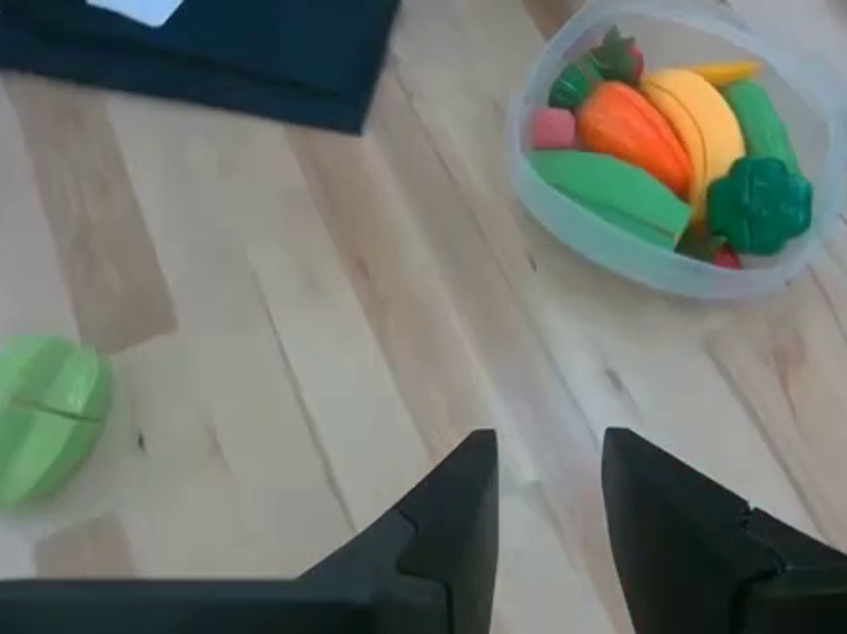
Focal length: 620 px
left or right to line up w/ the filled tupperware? Right
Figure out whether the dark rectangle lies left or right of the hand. Left
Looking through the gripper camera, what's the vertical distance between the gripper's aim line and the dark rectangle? 9.3 cm up
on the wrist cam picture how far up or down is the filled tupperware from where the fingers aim 3.9 cm up
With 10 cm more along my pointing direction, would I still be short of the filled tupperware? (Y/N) Y
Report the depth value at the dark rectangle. 36.2 cm
